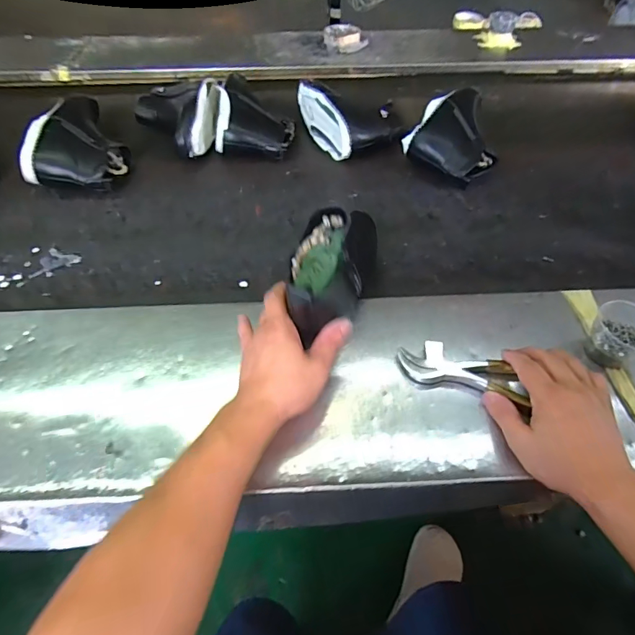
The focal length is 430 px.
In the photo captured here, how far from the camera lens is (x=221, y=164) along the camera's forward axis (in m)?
0.764

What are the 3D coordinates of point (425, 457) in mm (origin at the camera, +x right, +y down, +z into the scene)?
(102, 134, 406)

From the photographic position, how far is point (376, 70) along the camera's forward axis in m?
0.957

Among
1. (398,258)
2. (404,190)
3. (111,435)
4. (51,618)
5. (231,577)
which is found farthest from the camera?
(231,577)

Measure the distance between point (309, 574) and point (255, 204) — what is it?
2.794ft

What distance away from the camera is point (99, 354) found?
0.476 meters

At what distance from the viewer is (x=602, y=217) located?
0.684 m

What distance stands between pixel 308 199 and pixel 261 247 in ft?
0.432

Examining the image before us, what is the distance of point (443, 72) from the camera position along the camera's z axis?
99.6cm

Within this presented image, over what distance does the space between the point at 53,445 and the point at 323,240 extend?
0.329 meters

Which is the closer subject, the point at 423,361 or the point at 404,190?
the point at 423,361

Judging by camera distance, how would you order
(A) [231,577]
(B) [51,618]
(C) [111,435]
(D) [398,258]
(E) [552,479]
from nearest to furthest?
(B) [51,618] < (E) [552,479] < (C) [111,435] < (D) [398,258] < (A) [231,577]

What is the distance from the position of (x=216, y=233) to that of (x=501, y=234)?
44.1 centimetres

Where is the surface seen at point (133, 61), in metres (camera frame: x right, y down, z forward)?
(-0.436, -0.607, 1.012)

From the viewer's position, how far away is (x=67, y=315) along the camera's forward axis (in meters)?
0.512

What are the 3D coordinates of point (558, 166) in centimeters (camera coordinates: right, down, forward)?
(42.6, -26.7, 75.4)

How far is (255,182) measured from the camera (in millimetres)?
737

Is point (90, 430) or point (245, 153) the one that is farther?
point (245, 153)

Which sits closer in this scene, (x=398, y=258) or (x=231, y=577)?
(x=398, y=258)

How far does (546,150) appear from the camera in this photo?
0.783 metres

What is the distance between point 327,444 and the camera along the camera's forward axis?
1.381 ft

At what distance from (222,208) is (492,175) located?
46.2cm

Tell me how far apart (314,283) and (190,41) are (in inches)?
38.27
